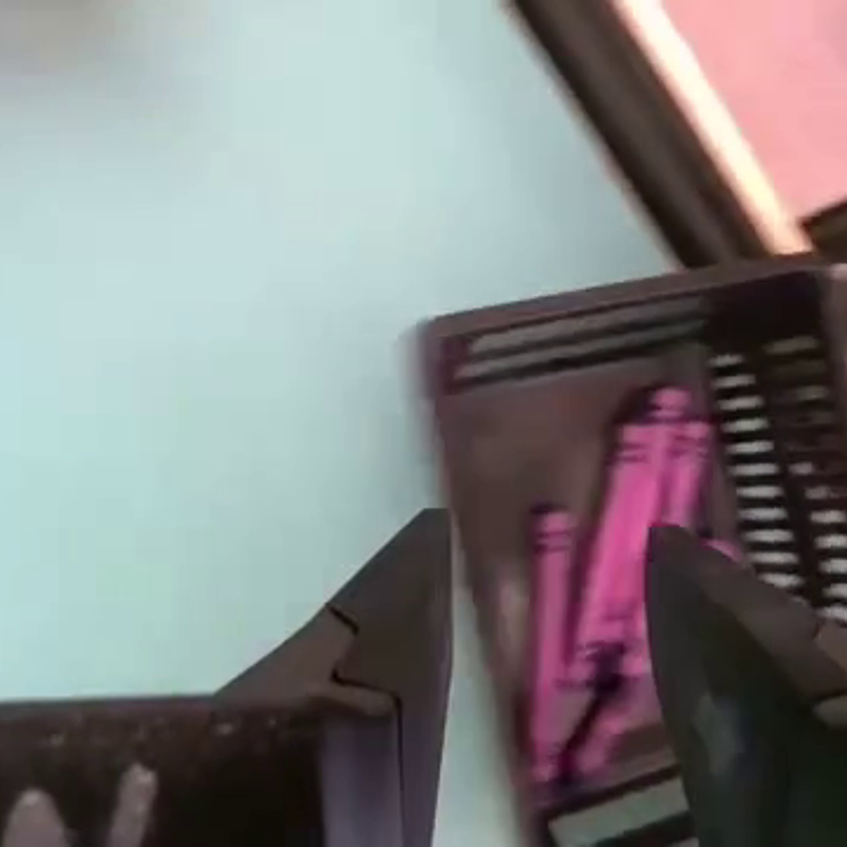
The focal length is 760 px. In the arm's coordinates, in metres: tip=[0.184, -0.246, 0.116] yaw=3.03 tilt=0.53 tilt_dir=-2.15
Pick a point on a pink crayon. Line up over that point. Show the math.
Pink crayon: at (554, 525)
Where the gripper would land: (411, 532)
Offset right in the image ≈ 0.040 m
Offset up in the image ≈ 0.002 m
Image right, in the arm's axes = (cos(yaw), sin(yaw)) = (cos(3.03), sin(3.03)) = (-0.994, 0.111)
Image up, in the arm's axes = (-sin(yaw), cos(yaw)) = (-0.111, -0.994)
Move = offset right × image right + offset up × image up = 0.040 × (-0.994, 0.111) + 0.002 × (-0.111, -0.994) = (-0.040, 0.002) m
Goal = tip + move = (0.184, -0.246) + (-0.040, 0.002) = (0.144, -0.244) m
Length of the move = √((-0.040)² + 0.002²) = 0.040 m
Already lined up (within 0.02 m)? 0.040 ≥ 0.02, so no
